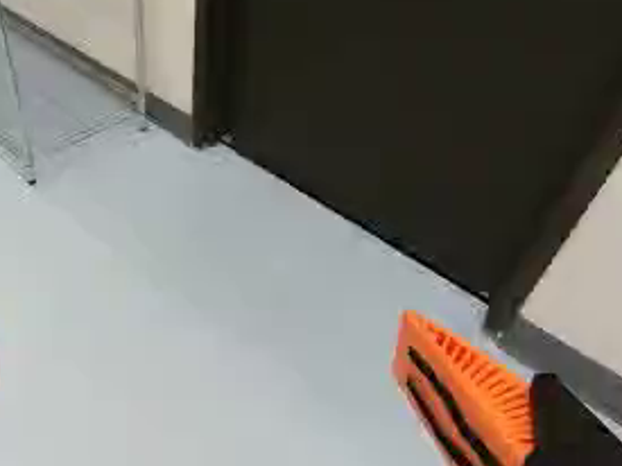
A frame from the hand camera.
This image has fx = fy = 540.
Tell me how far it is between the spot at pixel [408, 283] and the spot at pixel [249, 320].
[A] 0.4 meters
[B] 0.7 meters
A
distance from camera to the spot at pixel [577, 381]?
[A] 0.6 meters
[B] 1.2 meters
B
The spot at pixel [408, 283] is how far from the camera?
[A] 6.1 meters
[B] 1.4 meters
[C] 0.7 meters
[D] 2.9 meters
B
